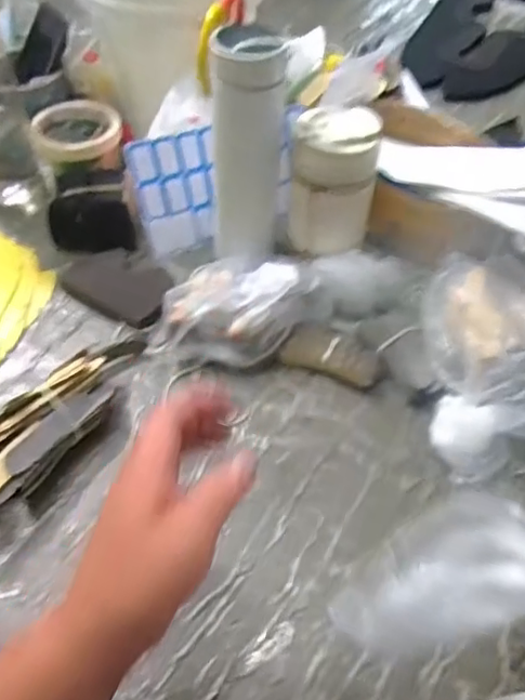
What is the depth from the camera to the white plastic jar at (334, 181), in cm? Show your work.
Edges: (337, 107), (329, 256)
Actual size across the view ~ 14.3 cm
Size in the image = sqrt((337 - 329)**2 + (256 - 107)**2) = 149 px
Focal length ~ 660 px
Distance from the camera = focal length * actual size / size in the image = 660 * 14.3 / 149 = 63.3 cm
